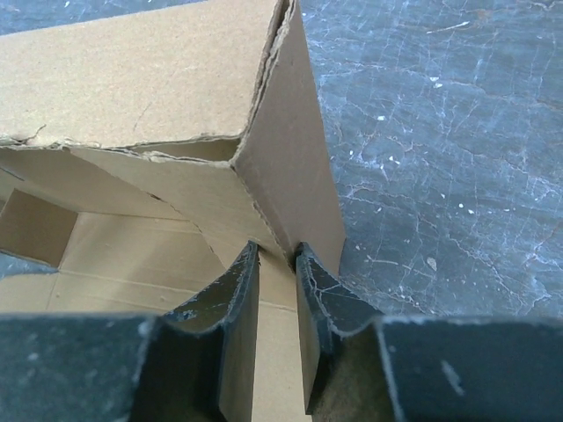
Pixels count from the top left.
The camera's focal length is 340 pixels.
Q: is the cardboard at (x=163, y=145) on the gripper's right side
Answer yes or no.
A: No.
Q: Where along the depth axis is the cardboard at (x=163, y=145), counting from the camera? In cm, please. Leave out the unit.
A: 9.2
